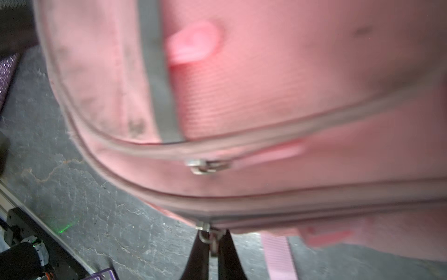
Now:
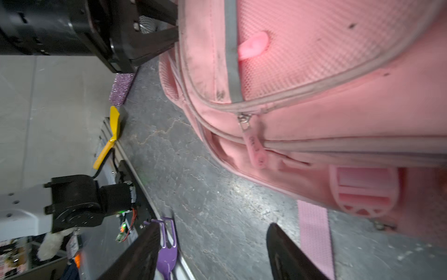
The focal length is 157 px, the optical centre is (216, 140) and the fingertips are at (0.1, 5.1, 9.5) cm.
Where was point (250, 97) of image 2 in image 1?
[196, 134]
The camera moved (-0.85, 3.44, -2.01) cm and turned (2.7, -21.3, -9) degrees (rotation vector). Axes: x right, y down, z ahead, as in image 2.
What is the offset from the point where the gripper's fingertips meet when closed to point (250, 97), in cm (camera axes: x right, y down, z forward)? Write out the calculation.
In image 1: (196, 134)
Lens distortion: small
Without the rotation = (196, 134) rotated by (-2.7, 21.3, 9) degrees = (256, 143)
Shift in y = 143 − 97 = 46 px
Pixels from centre = 143 − 140 = 3 px
Depth = (focal length × move down − pixels from centre × move ahead) ÷ shift = (157 × 3.44 − 3 × (-2.01)) ÷ 46 = (540.08 − (-6.03)) ÷ 46 = 546.11 ÷ 46 = 11.9 cm
Right of the camera ≈ 2.6 cm
Down from the camera ≈ -3.0 cm
Offset = (right, down, depth) − fingertips = (2.6, -3.0, 11.9) − (0.1, 5.1, 9.5) = (2.5, -8.1, 2.4) cm
Between the fingers? no
